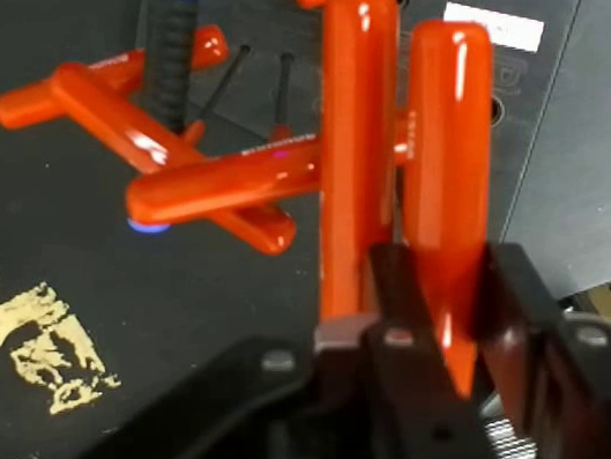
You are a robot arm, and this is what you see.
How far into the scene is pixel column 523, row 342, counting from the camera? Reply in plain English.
Seen from the camera, pixel column 523, row 342 lies at a depth of 0.137 metres.

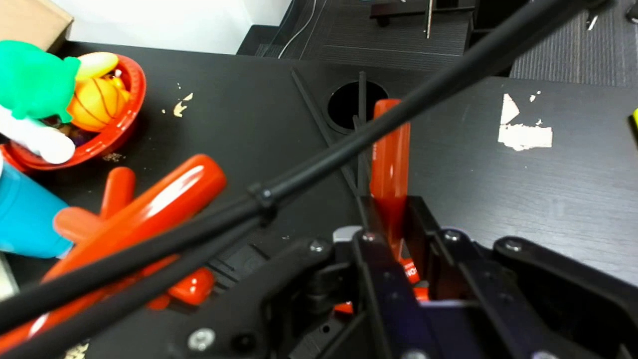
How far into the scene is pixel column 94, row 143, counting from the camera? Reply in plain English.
Seen from the camera, pixel column 94, row 143 lies at a depth of 0.417 metres.

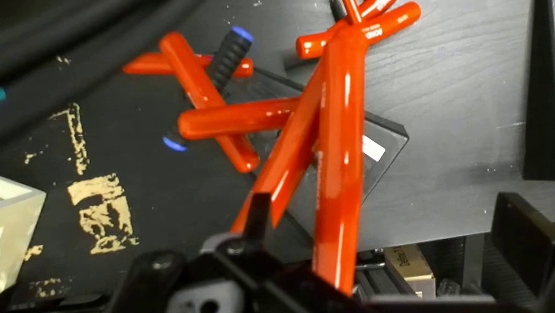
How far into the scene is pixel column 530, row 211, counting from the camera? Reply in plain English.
Seen from the camera, pixel column 530, row 211 lies at a depth of 0.132 metres.

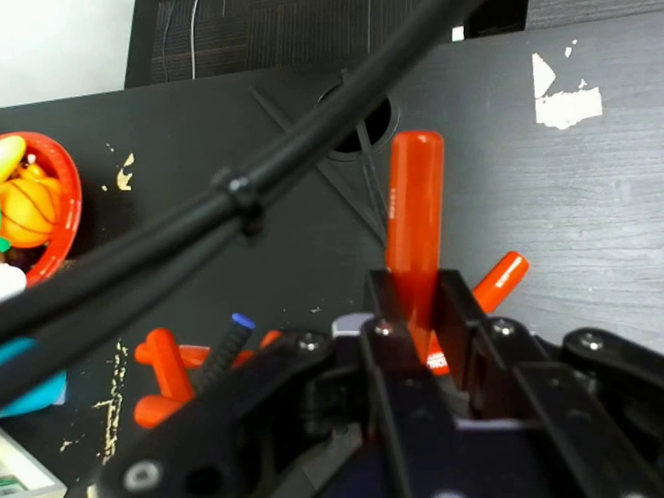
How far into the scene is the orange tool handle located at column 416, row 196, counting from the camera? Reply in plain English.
Seen from the camera, the orange tool handle located at column 416, row 196 lies at a depth of 0.157 metres.

